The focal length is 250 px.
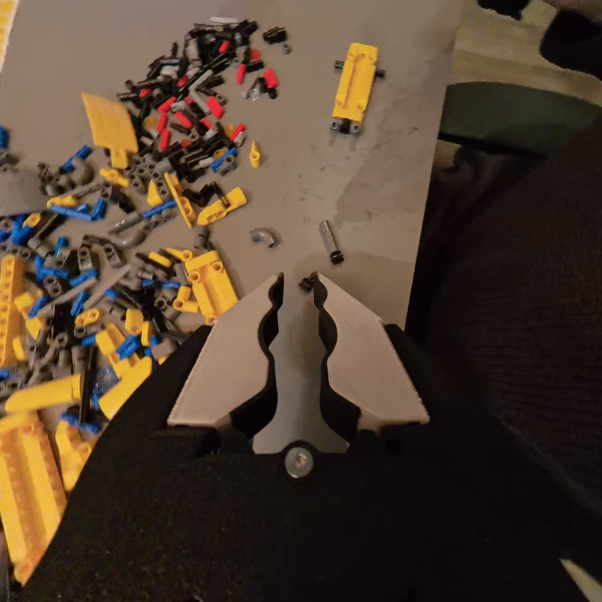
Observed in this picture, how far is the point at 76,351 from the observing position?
0.156m

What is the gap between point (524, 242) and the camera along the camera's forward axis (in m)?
0.175

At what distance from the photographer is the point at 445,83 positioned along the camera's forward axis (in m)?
0.210

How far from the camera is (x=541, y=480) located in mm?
153

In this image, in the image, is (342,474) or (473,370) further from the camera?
(473,370)

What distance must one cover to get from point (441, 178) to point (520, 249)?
172 mm

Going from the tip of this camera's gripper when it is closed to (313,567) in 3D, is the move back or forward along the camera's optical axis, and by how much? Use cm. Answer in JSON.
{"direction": "back", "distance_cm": 11.3}

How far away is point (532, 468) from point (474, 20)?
1.881 meters

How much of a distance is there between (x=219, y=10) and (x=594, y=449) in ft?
1.332

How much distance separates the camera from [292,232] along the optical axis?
18.3 centimetres

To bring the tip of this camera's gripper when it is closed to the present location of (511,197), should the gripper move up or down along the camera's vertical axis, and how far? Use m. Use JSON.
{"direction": "up", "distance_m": 0.069}

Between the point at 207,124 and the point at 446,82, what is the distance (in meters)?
0.198

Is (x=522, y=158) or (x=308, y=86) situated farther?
(x=522, y=158)

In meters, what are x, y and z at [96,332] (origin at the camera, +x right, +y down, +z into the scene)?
(-0.132, 0.020, 0.162)

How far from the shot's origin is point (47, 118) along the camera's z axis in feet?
0.648

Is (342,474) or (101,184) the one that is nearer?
(342,474)

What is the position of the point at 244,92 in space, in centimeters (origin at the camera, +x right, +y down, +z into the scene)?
(-4.5, -16.6, 20.1)

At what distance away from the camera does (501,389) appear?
0.169 m

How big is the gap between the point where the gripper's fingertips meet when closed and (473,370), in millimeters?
149

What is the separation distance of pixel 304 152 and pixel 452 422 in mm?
200

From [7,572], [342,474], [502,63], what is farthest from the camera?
[502,63]

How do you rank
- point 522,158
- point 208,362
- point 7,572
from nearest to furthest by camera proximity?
point 208,362 < point 7,572 < point 522,158

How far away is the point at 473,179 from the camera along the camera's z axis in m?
0.297

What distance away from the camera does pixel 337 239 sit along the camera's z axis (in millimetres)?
183

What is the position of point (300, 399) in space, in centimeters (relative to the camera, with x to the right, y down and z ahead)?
(0.0, 6.3, 16.1)

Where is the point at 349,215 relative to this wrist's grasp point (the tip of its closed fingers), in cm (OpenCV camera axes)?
(3.6, -4.9, 3.4)

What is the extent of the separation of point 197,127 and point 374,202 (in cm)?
14.6
